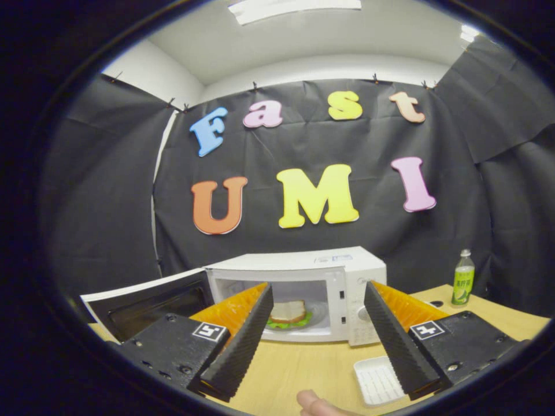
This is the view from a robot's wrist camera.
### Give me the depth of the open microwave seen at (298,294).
about 62.0 centimeters

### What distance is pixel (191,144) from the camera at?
about 96.8 centimeters

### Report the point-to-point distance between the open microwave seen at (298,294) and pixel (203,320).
about 62.0 centimeters

